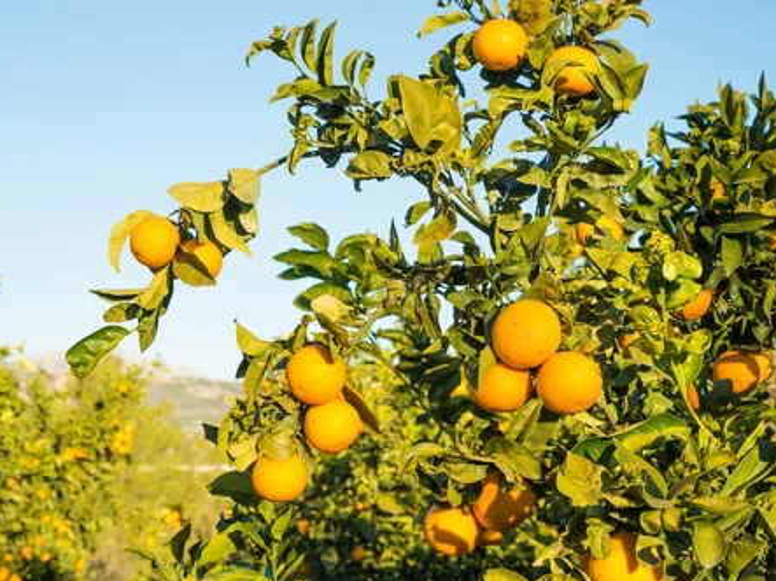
(1) Find the distance between the green leaf at pixel (x=430, y=114) and the camera. Tell me briefly.
Solution: 1.32 metres from the camera.
(2) Guess how far the cluster of oranges at pixel (x=317, y=420) is from the lens. Answer in a sentence.
Solution: It's roughly 1.37 metres from the lens.
(3) Measure how far the cluster of oranges at pixel (x=317, y=420) and the orange fruit at pixel (x=624, y=574) are from each other. Answer in a sentence.
Solution: The distance is about 0.36 metres.
(4) How far is the point at (x=445, y=368) to the green leaf at pixel (x=430, y=114)? Answer in a sentence.
Solution: They're about 0.45 metres apart.
(5) Distance between the point at (x=421, y=163) and the point at (x=724, y=189) please
Tell me briefly.
Solution: About 0.48 metres.
(6) Estimate the depth separation of the point at (x=724, y=189) relative to the point at (x=421, y=163). Answer in a sentence.
Solution: The point at (x=724, y=189) is 0.24 metres farther back.
(7) If I'm looking through this camera, how far away is the orange fruit at pixel (x=624, y=574)? Answer in a sentence.
Solution: It's roughly 1.23 metres from the lens.
(8) Is distance camera to the point at (x=445, y=368) smaller than 3 metres? Reply YES or NO.
Solution: YES
